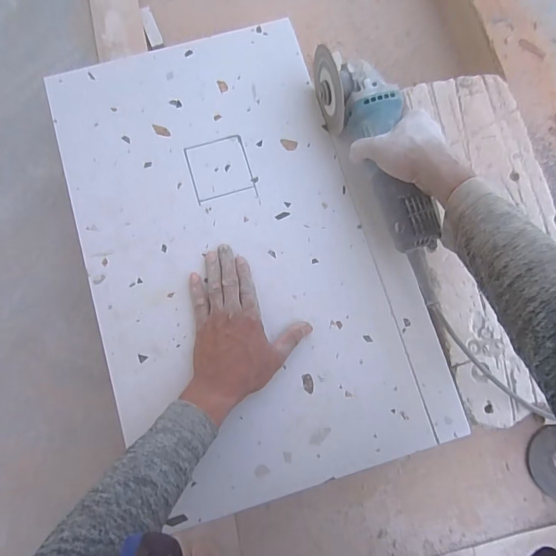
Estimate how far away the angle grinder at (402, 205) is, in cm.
50.1
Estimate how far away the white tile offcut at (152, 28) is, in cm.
68.0
